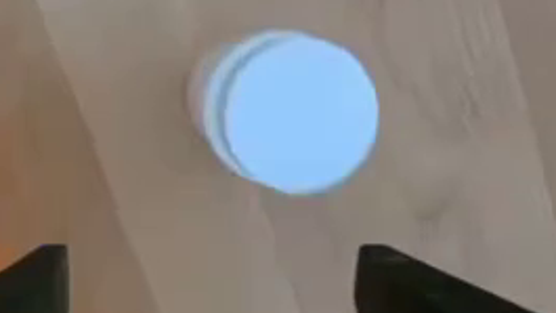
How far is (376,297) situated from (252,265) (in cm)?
12.6

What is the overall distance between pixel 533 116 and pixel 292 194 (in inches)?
3.17

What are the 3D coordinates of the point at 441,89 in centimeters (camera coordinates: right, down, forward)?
(5.0, -2.1, 22.7)

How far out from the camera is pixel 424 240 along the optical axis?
0.24 meters

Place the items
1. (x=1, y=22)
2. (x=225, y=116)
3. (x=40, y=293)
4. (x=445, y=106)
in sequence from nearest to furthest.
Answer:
(x=40, y=293) → (x=225, y=116) → (x=1, y=22) → (x=445, y=106)

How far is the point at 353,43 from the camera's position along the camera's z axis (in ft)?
0.72

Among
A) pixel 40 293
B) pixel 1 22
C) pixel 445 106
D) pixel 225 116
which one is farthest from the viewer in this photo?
pixel 445 106

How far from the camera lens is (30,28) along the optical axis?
19.6 centimetres

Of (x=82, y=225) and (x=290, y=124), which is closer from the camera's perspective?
(x=290, y=124)

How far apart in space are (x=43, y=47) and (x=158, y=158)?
50 mm

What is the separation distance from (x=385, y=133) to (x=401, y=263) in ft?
0.42

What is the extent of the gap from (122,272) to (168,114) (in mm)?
54

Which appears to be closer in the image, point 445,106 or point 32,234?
point 32,234

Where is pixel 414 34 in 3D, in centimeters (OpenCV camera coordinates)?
(4.0, -3.8, 22.2)

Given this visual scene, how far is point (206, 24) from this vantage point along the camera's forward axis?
8.17 inches

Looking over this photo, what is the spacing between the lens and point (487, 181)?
0.24 meters

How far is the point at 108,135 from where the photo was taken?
207 millimetres

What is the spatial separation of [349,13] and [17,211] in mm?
120

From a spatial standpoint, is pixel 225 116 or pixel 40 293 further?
pixel 225 116

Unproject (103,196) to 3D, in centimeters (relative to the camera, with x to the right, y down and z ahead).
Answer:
(-5.6, 1.3, 21.0)

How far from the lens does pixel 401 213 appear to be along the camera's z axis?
0.23 meters

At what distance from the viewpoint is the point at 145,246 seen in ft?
0.71

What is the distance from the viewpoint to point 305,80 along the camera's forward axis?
145mm
